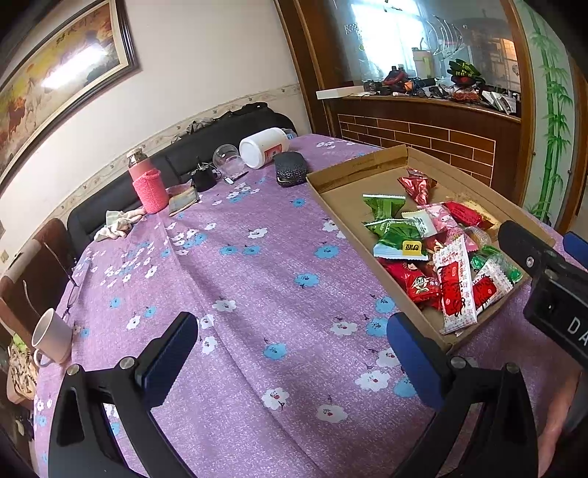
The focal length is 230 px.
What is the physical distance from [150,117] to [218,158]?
1.285m

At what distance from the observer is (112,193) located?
1.161 m

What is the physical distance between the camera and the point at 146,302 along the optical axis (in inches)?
10.47

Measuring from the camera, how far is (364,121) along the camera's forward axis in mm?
1066

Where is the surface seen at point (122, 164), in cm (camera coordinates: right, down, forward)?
(-128.1, -62.4, 125.7)

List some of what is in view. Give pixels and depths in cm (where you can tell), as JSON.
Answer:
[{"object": "white mug", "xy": [52, 338]}, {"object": "dark oval case", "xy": [290, 169], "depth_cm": 39.7}, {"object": "knitted sleeve", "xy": [147, 184], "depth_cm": 49.0}]

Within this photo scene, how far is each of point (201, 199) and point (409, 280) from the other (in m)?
0.484

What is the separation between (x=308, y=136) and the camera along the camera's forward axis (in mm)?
678

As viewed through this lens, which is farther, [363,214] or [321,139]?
[321,139]

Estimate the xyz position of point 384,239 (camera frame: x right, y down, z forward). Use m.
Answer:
(0.081, -0.006, 0.189)

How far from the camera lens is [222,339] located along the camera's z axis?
19.9 centimetres

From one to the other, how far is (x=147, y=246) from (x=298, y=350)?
1.264ft

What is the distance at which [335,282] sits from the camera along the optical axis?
222 millimetres

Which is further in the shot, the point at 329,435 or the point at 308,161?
the point at 308,161

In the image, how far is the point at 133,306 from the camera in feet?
0.871

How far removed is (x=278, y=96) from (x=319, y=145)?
1403 millimetres

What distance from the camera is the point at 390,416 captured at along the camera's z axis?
112 millimetres

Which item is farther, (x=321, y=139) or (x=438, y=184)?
(x=321, y=139)
